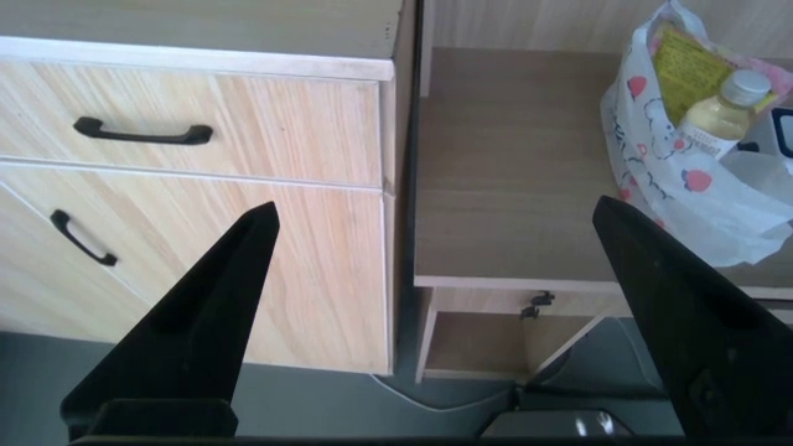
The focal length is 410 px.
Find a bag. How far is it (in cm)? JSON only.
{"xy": [720, 216], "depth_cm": 45.7}
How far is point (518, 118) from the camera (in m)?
0.65
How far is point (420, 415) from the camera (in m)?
1.06
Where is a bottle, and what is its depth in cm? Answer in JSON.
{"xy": [720, 118], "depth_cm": 46.0}
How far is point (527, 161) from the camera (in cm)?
60.0
